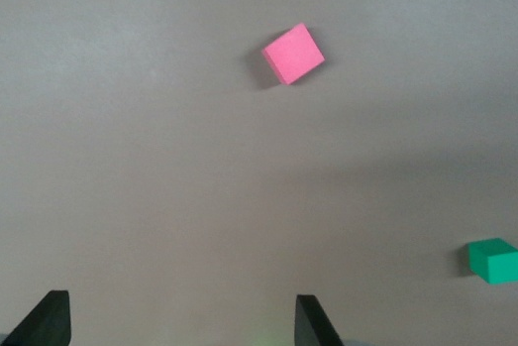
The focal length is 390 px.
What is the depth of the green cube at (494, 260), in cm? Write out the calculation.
Physical span ≈ 7.3 cm
Opposite edges: (494, 238), (494, 283)
Apparent span = 283 - 238 = 45 px
Distance from the camera = focal length * physical span / apparent span = 390 * 7.3 / 45 = 63.3 cm
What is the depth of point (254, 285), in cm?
67.0
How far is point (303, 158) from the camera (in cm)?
60.9
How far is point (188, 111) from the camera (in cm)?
60.1
